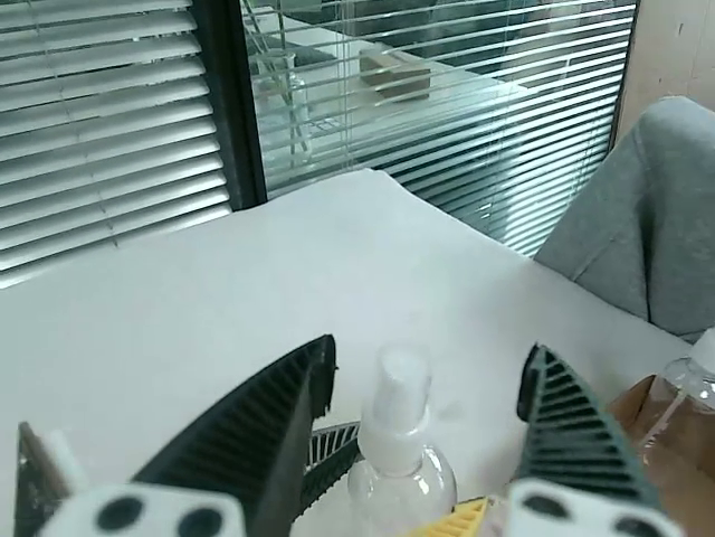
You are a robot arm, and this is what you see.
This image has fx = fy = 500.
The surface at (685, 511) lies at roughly 32.5 cm from the camera.
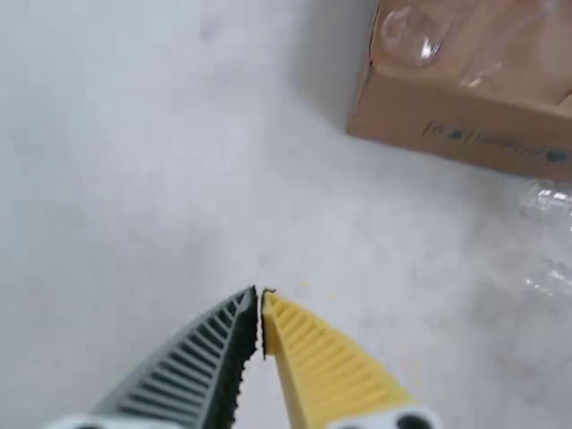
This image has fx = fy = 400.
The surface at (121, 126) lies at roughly 18.5 cm from the camera.
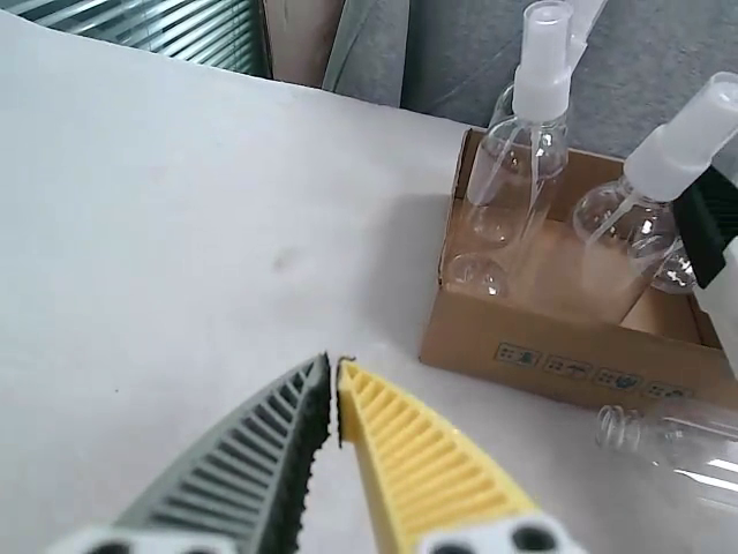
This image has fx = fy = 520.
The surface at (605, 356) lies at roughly 21.9 cm from the camera.
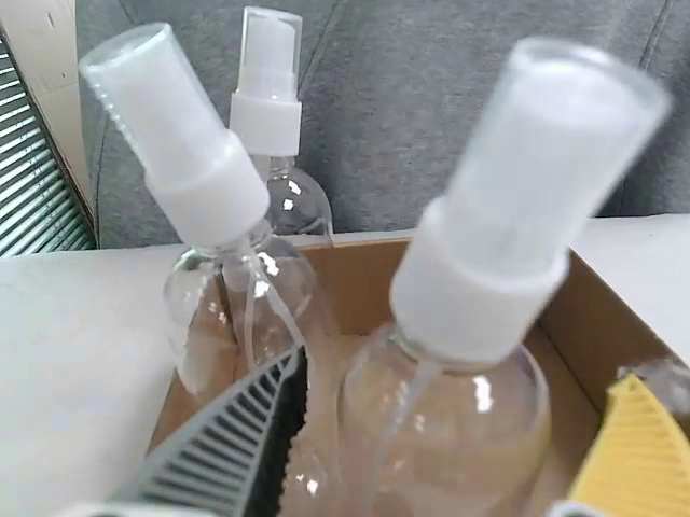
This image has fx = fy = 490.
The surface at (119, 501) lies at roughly 7.5 cm from the camera.
